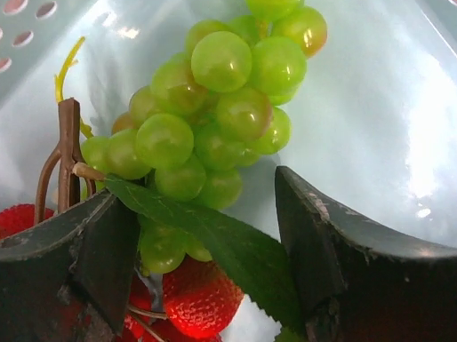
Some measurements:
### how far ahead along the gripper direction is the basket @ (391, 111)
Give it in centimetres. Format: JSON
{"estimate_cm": 1.0}

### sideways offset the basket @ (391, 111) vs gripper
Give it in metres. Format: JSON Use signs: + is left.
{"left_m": -0.072}

